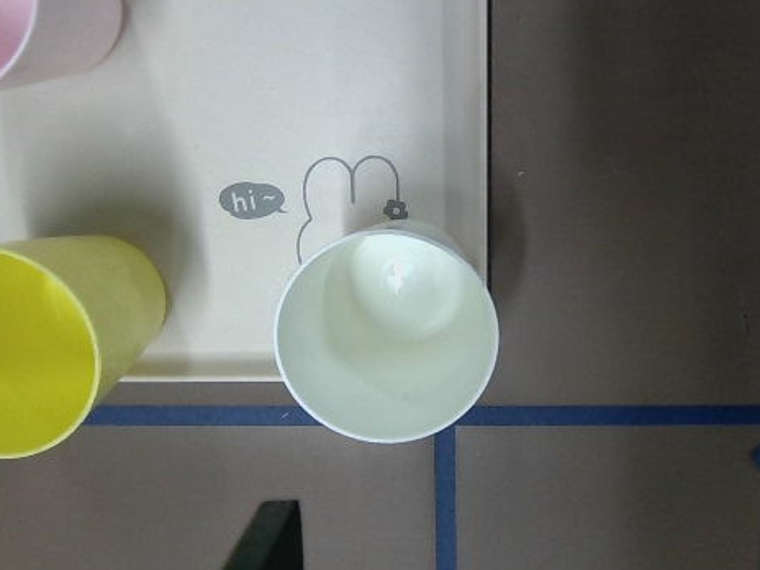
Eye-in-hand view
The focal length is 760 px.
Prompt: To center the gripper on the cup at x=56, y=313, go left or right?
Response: left

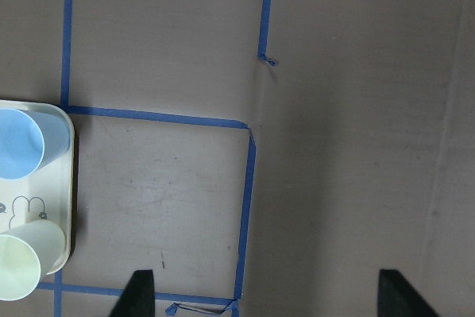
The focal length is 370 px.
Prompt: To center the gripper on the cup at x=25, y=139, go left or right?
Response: left

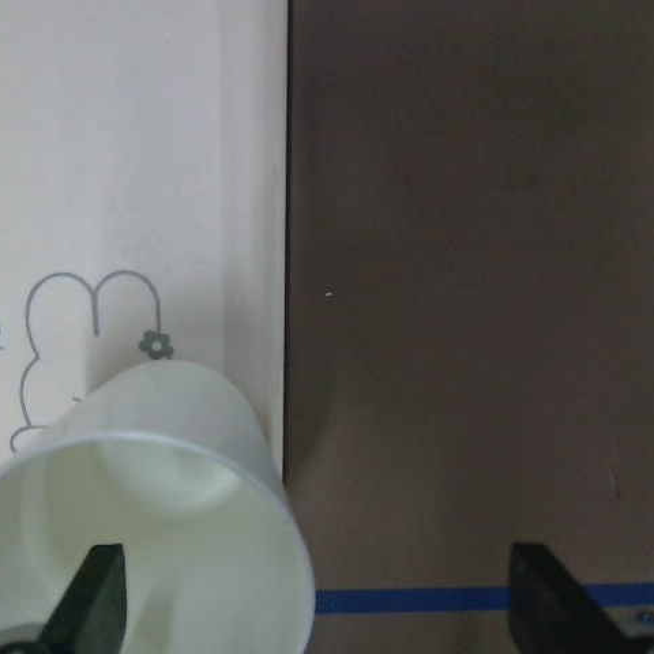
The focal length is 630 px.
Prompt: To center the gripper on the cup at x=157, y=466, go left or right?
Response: left

